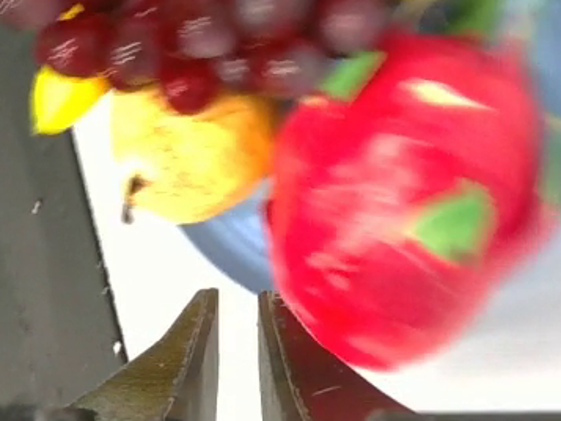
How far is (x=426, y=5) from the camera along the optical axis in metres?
0.217

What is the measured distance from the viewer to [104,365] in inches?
12.95

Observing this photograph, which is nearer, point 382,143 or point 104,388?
point 104,388

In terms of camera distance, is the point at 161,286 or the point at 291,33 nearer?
the point at 291,33

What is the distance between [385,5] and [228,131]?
0.069 m

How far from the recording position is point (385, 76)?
18.7 centimetres

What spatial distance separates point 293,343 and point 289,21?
0.110m

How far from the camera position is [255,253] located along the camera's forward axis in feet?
0.916

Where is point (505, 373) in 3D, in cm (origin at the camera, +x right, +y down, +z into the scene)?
(9.5, 6.9, 26.8)

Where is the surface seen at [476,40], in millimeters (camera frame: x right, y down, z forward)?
(70, -62, 228)

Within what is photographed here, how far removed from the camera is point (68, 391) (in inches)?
13.23

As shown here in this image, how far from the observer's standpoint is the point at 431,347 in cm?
20.6

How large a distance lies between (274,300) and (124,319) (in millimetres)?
213

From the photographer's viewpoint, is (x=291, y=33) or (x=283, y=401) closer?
(x=283, y=401)

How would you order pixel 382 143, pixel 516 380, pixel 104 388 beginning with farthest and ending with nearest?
pixel 516 380 > pixel 382 143 > pixel 104 388

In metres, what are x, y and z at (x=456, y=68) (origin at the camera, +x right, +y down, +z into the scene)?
(0.051, -0.042, 0.186)

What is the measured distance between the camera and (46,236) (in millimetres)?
334

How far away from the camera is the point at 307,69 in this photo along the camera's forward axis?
0.627 ft

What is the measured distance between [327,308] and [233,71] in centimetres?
8.2

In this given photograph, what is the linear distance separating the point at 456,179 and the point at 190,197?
0.316 feet

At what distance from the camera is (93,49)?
0.188 m

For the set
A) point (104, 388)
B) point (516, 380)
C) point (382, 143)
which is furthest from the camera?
point (516, 380)

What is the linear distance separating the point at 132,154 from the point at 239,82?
0.046 m
